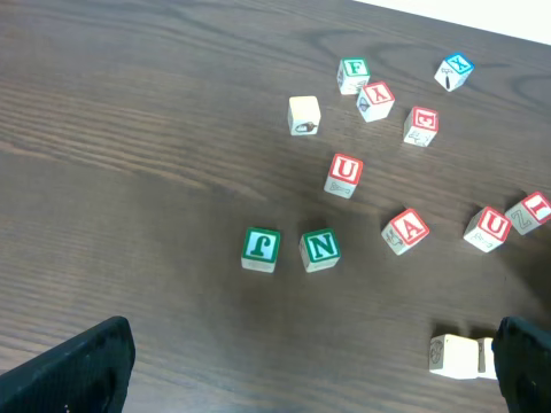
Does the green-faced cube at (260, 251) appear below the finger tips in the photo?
no
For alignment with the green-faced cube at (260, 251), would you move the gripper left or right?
left
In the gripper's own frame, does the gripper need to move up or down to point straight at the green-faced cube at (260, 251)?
down
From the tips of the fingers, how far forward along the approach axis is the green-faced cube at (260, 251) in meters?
0.206 m
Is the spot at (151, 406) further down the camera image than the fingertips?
yes
